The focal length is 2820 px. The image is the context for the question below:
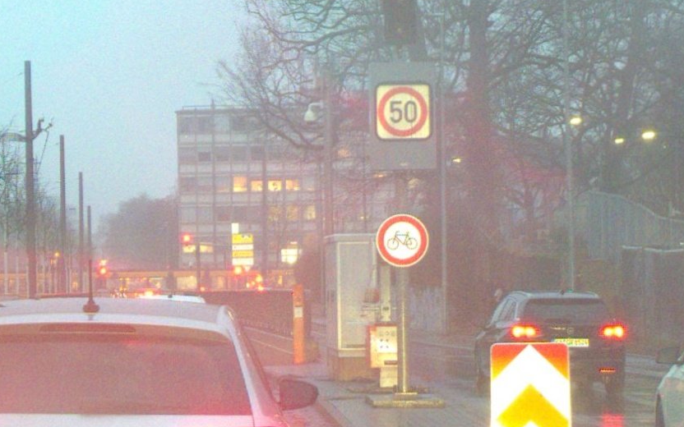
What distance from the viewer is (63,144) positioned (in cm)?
1000

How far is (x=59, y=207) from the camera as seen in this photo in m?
9.94

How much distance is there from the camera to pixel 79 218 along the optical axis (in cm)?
991

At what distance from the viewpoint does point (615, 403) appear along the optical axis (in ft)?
60.1

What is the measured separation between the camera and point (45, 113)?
32.3ft

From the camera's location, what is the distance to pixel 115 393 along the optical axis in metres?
9.96

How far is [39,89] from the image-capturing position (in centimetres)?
989
